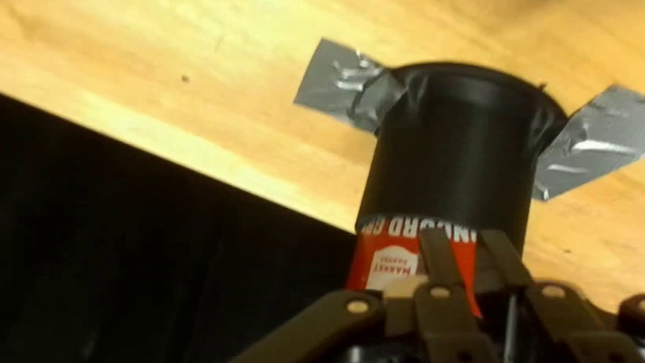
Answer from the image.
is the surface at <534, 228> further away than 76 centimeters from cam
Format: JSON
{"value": false}
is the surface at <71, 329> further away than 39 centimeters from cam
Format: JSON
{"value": true}
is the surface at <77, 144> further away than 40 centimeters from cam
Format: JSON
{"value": true}
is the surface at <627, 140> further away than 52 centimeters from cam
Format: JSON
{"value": false}
